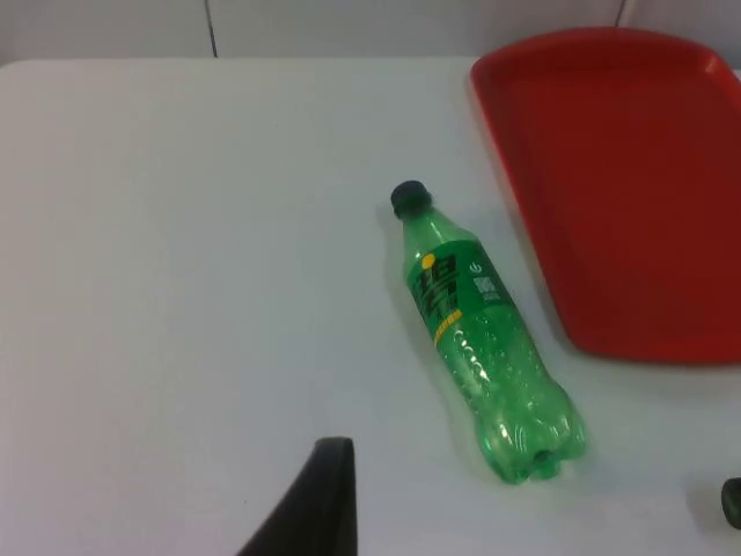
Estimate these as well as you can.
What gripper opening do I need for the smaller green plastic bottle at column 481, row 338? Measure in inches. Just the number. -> 2.3
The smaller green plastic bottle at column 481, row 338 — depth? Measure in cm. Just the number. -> 44.6
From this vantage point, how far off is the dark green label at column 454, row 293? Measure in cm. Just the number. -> 46.1
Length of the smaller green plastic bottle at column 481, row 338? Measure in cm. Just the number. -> 24.1
